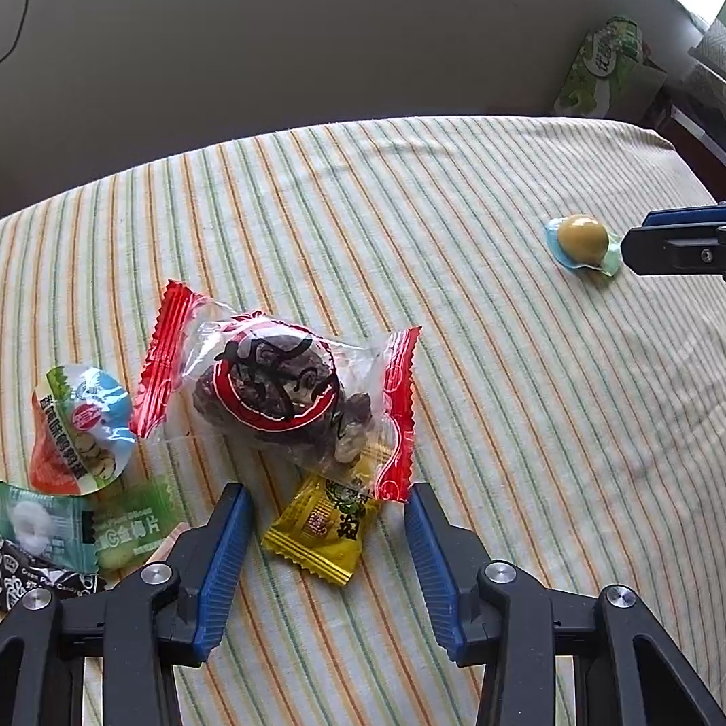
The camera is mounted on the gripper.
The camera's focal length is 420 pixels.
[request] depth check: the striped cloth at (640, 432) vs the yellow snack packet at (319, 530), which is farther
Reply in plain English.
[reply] Of the pair the striped cloth at (640, 432) and the yellow snack packet at (319, 530), the one farther out is the striped cloth.
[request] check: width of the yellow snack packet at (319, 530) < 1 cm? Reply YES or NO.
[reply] NO
